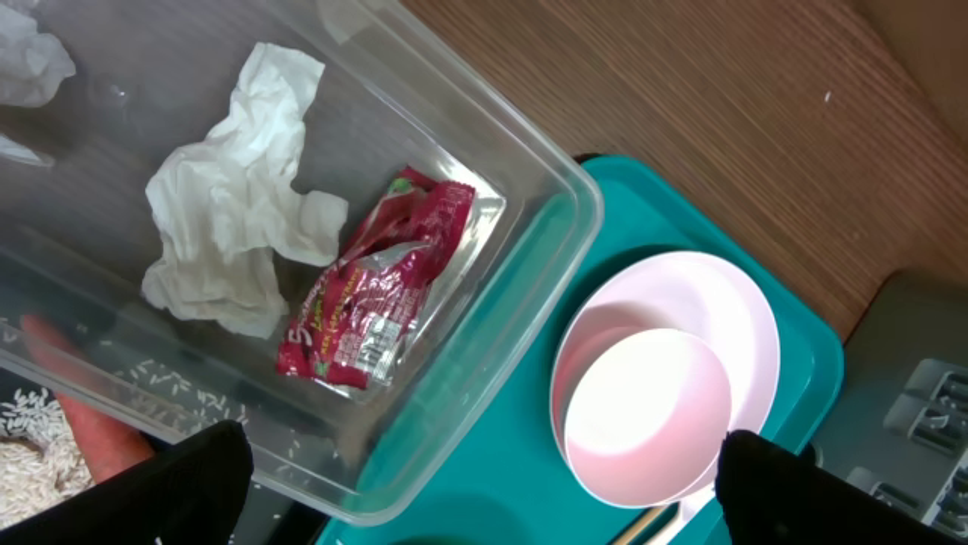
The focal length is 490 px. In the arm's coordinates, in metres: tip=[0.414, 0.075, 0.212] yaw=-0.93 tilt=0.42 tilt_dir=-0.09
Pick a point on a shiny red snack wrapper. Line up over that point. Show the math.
Shiny red snack wrapper: pixel (351, 326)
Going straight down, the gripper lands at: (391, 291)
Gap right in the image ≈ -0.021 m
Gap up in the image ≈ -0.018 m
Image right, in the arm's axes = (cos(yaw), sin(yaw)) = (cos(-0.93), sin(-0.93)) = (0.598, -0.802)
Image up, in the arm's axes = (-sin(yaw), cos(yaw)) = (0.802, 0.598)
Move = gap right × image right + gap up × image up = -0.021 × (0.598, -0.802) + (-0.018) × (0.802, 0.598) = (-0.027, 0.006) m
Target = tip + move = (0.414, 0.075) + (-0.027, 0.006) = (0.387, 0.081) m
Distance to move = √((-0.027)² + 0.006²) = 0.028 m
Already lined up (within 0.02 m)? 0.028 ≥ 0.02, so no
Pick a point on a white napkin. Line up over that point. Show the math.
White napkin: pixel (230, 211)
Going straight down, the gripper lands at: (391, 291)
Gap right in the image ≈ -0.077 m
Gap up in the image ≈ 0.041 m
Image right, in the arm's axes = (cos(yaw), sin(yaw)) = (cos(-0.93), sin(-0.93)) = (0.598, -0.802)
Image up, in the arm's axes = (-sin(yaw), cos(yaw)) = (0.802, 0.598)
Move = gap right × image right + gap up × image up = -0.077 × (0.598, -0.802) + 0.041 × (0.802, 0.598) = (-0.013, 0.086) m
Target = tip + move = (0.414, 0.075) + (-0.013, 0.086) = (0.401, 0.161) m
Distance to move = √((-0.013)² + 0.086²) = 0.087 m
Already lined up (within 0.02 m)? 0.087 ≥ 0.02, so no
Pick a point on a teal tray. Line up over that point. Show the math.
Teal tray: pixel (502, 497)
Going straight down, the gripper lands at: (391, 291)
Gap right in the image ≈ 0.078 m
Gap up in the image ≈ -0.159 m
Image right, in the arm's axes = (cos(yaw), sin(yaw)) = (cos(-0.93), sin(-0.93)) = (0.598, -0.802)
Image up, in the arm's axes = (-sin(yaw), cos(yaw)) = (0.802, 0.598)
Move = gap right × image right + gap up × image up = 0.078 × (0.598, -0.802) + (-0.159) × (0.802, 0.598) = (-0.081, -0.158) m
Target = tip + move = (0.414, 0.075) + (-0.081, -0.158) = (0.333, -0.083) m
Distance to move = √((-0.081)² + (-0.158)²) = 0.178 m
Already lined up (within 0.02 m)? 0.178 ≥ 0.02, so no
